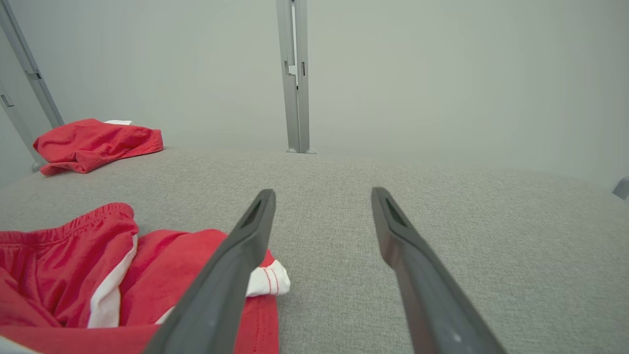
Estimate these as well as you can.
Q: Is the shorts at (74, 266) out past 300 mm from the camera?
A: no
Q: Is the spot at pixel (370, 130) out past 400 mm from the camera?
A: yes
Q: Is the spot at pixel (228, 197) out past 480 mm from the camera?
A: no
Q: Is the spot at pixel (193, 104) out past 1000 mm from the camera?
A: no
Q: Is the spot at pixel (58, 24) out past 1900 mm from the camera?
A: no
